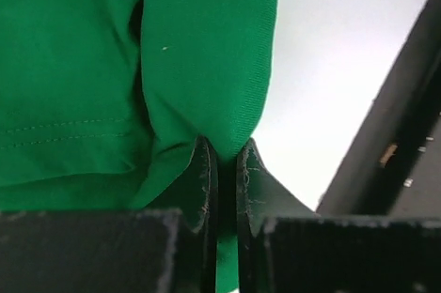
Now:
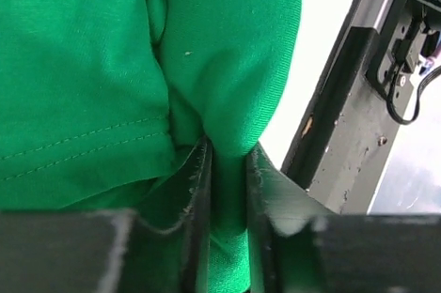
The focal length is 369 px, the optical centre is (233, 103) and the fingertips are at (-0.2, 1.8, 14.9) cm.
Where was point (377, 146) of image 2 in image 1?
out of view
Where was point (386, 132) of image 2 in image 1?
out of view
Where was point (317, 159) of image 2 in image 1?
[393, 194]
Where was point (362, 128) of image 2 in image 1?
out of view
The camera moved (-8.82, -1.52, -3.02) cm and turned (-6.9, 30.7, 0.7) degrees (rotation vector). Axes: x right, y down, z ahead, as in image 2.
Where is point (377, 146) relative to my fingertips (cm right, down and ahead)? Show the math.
Same point in image 1: out of view, so can't triangulate
Estimated depth ≈ 32.2 cm
Right of the camera = (x − centre x) × depth ÷ focal length = (377 − 233) × 32.2 ÷ 369 = 12.6 cm
Down from the camera = (y − centre y) × depth ÷ focal length = (146 − 103) × 32.2 ÷ 369 = 3.8 cm
Offset = (right, down, depth) − fingertips = (12.6, 3.8, 32.2) − (-0.2, 1.8, 14.9) = (12.8, 2.0, 17.3) cm
Between the fingers? no
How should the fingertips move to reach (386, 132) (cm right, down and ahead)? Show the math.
Same point in image 1: out of view, so can't triangulate
Estimated depth ≈ 32.9 cm
Right of the camera ≈ 13.8 cm
Down from the camera ≈ 2.6 cm
Offset = (right, down, depth) − fingertips = (13.8, 2.6, 32.9) − (-0.2, 1.8, 14.9) = (14.0, 0.8, 18.0) cm
Between the fingers? no
